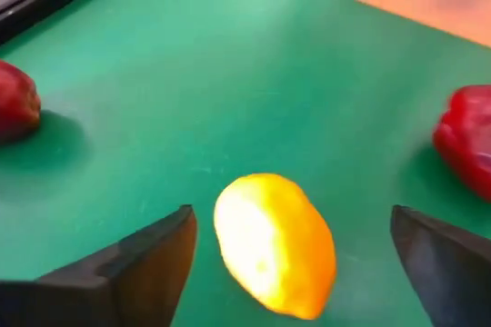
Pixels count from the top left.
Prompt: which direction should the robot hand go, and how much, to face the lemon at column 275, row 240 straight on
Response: 0.3 inches to the left; 0.6 inches down

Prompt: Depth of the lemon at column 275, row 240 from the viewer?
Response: 4.9 inches

